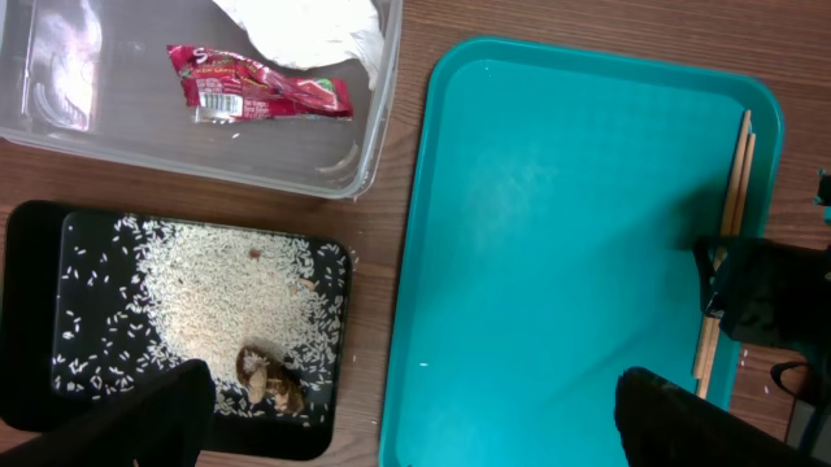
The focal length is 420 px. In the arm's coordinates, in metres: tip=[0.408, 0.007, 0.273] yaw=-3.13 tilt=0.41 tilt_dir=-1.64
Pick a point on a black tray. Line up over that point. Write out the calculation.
Black tray: pixel (39, 311)
Going straight down, the gripper lands at: (403, 259)
Error right in the picture ≈ -0.311 m
Error up in the picture ≈ -0.049 m
Picture right, in the arm's axes = (cos(yaw), sin(yaw)) = (cos(-3.13), sin(-3.13)) = (-1.000, -0.012)
Picture up, in the arm's axes = (-sin(yaw), cos(yaw)) = (0.012, -1.000)
Move = error right × picture right + error up × picture up = -0.311 × (-1.000, -0.012) + (-0.049) × (0.012, -1.000) = (0.310, 0.053) m
Target = tip + move = (0.408, 0.007) + (0.310, 0.053) = (0.718, 0.060) m
Distance to move = √(0.310² + 0.053²) = 0.314 m
Already lined up (within 0.02 m)? 0.314 ≥ 0.02, so no
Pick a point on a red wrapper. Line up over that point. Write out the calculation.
Red wrapper: pixel (260, 95)
Going straight down, the gripper lands at: (403, 259)
Error right in the picture ≈ -0.115 m
Error up in the picture ≈ 0.132 m
Picture right, in the arm's axes = (cos(yaw), sin(yaw)) = (cos(-3.13), sin(-3.13)) = (-1.000, -0.012)
Picture up, in the arm's axes = (-sin(yaw), cos(yaw)) = (0.012, -1.000)
Move = error right × picture right + error up × picture up = -0.115 × (-1.000, -0.012) + 0.132 × (0.012, -1.000) = (0.117, -0.131) m
Target = tip + move = (0.408, 0.007) + (0.117, -0.131) = (0.525, -0.124) m
Distance to move = √(0.117² + (-0.131)²) = 0.176 m
Already lined up (within 0.02 m)? 0.176 ≥ 0.02, so no
